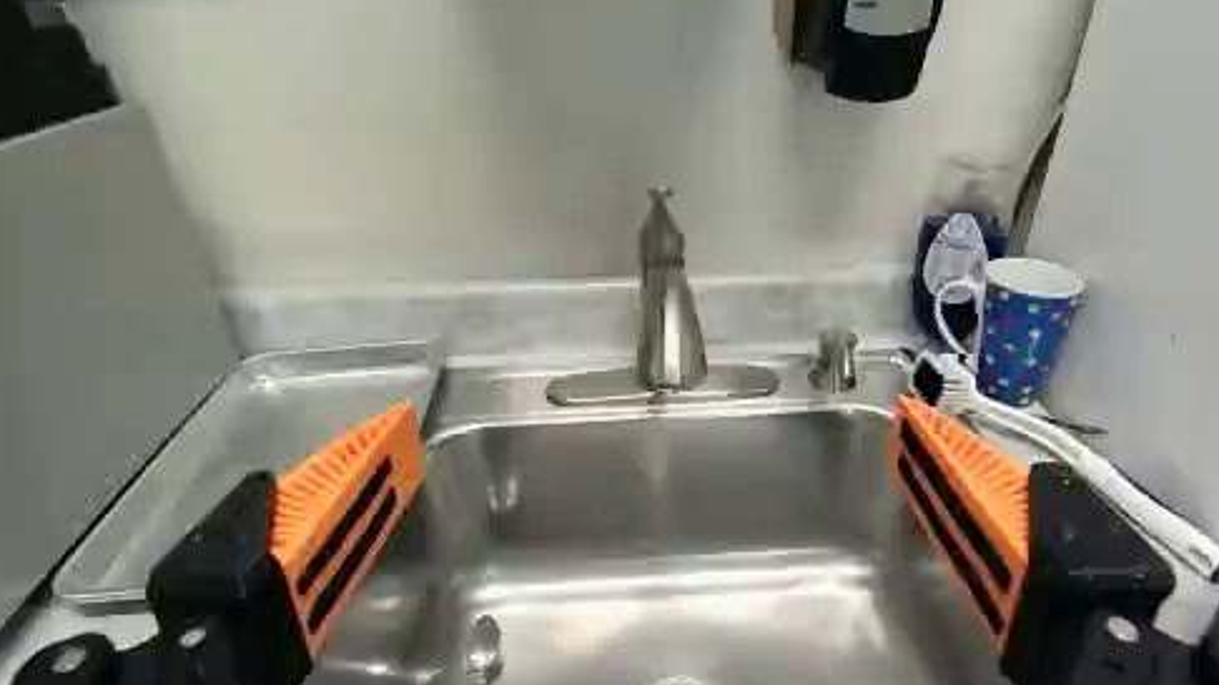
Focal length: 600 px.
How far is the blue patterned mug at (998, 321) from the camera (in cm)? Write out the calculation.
Physical size ≈ 12.9 cm
Edge pixels: (976, 371), (1027, 259)
Apparent size = √((1027 − 976)² + (371 − 259)²) = 123 px
Depth = focal length × physical size ÷ apparent size = 600 × 12.9 ÷ 123 = 62.9 cm
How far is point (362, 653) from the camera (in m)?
0.488
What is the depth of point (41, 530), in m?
0.444
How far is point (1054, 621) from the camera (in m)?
0.110
